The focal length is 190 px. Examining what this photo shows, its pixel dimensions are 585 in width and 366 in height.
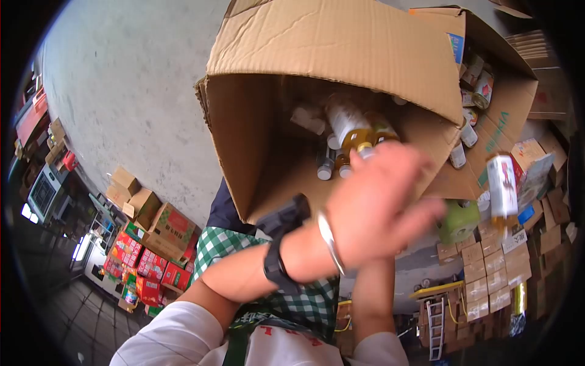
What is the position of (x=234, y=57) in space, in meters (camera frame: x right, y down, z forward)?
(-0.076, -0.149, 0.184)

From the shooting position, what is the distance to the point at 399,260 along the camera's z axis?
5.290 ft

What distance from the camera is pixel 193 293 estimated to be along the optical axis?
188 millimetres

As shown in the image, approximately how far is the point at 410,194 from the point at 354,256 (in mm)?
64

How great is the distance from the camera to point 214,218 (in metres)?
0.430

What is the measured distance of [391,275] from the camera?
26.1cm

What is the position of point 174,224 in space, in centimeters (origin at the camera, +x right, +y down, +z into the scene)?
(-102.1, 37.5, 130.0)

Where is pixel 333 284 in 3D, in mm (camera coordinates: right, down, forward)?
(89, 254, 399)

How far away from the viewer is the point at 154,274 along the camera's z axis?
129.8cm

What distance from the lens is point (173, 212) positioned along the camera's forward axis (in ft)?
4.430

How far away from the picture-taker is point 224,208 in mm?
448

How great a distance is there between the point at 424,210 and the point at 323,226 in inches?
3.27

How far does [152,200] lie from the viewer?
1.254m

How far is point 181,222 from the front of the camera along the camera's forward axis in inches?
54.19
